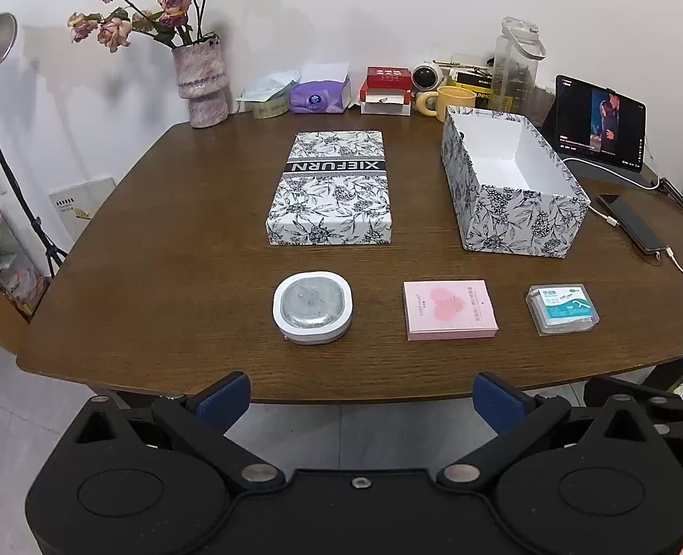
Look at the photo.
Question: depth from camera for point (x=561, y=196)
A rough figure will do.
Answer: Its depth is about 33 centimeters.

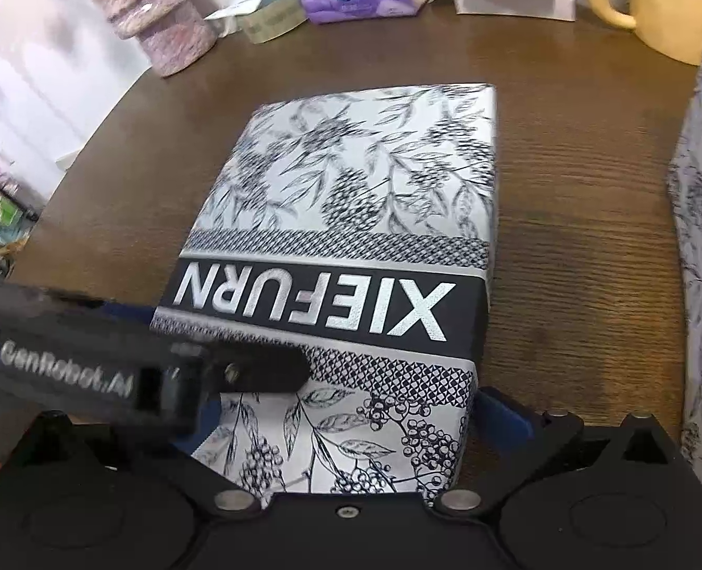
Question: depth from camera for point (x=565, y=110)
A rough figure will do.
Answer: Its depth is about 22 centimeters.

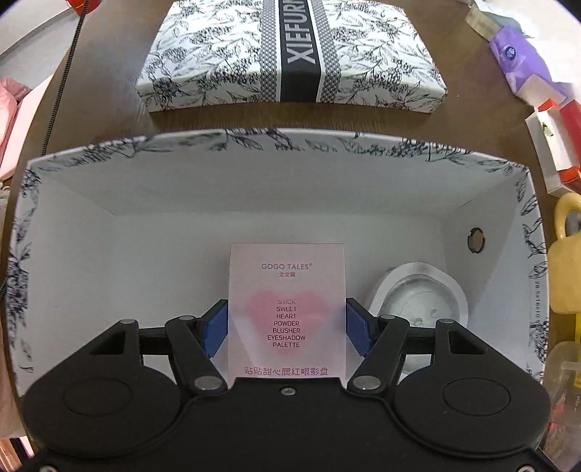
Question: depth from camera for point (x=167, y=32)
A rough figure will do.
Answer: Its depth is about 18 centimeters.

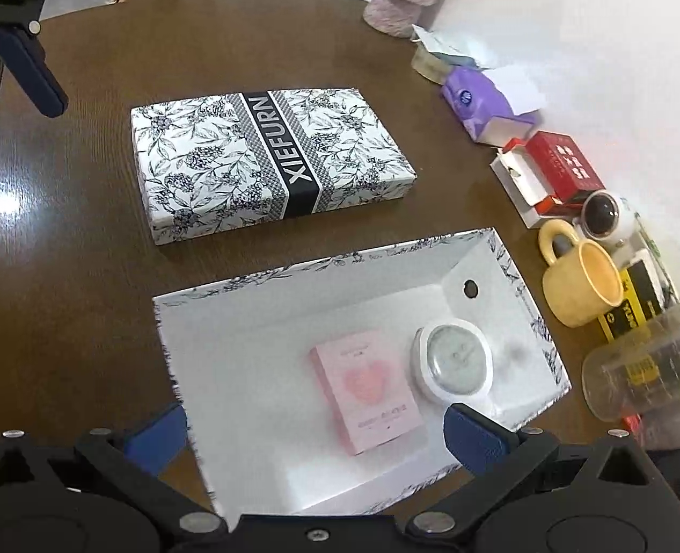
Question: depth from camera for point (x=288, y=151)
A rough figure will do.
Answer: Its depth is about 37 centimeters.

